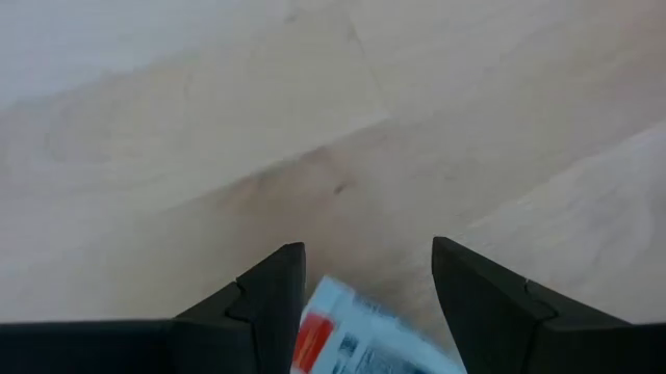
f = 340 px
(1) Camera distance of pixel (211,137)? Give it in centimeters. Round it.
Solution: 11 cm, roughly.
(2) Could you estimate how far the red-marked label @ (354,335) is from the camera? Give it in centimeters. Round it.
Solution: Roughly 11 cm from the viewpoint.
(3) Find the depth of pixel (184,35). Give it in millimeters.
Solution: Roughly 113 mm.
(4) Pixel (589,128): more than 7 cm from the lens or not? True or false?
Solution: true
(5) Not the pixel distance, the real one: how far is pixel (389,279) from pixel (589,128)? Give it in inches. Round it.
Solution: About 4 in, straight-line.
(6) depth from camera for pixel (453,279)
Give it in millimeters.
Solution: I'd estimate 90 mm.
